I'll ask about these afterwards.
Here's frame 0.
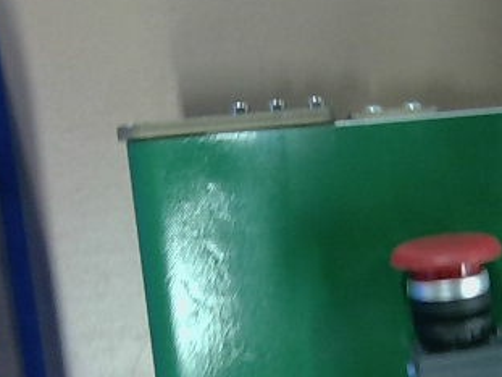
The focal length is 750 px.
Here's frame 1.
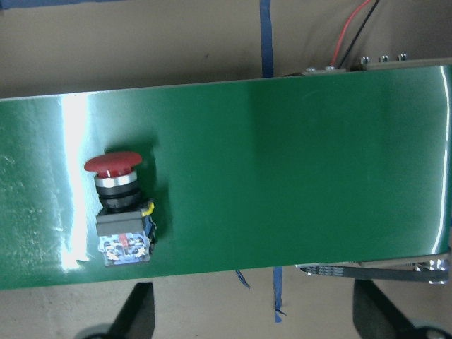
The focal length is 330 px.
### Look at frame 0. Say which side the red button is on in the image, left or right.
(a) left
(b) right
b

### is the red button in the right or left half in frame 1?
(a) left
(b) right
a

